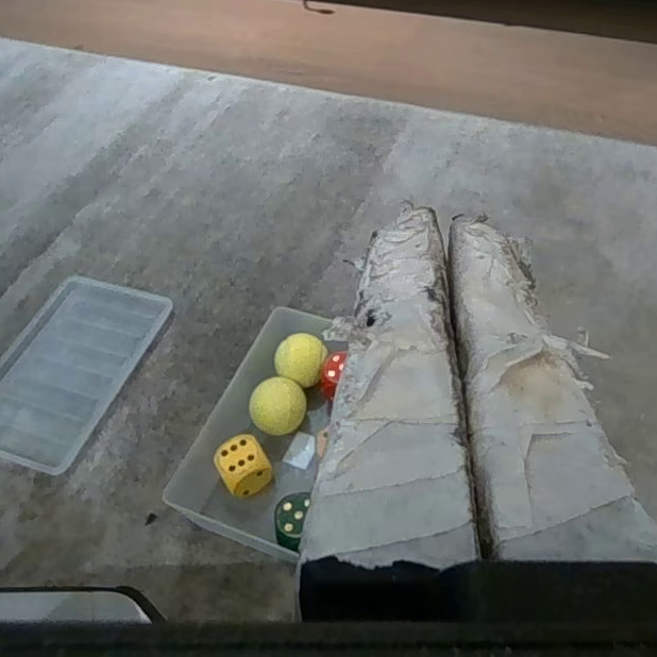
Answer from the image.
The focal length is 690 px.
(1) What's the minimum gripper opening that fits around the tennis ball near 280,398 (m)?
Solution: Roughly 0.063 m
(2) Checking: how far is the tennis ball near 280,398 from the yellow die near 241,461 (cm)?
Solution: Roughly 8.3 cm
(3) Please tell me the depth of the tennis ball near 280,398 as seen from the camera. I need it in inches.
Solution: Roughly 31.0 in
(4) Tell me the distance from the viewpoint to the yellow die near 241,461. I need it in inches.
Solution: Roughly 29.3 in
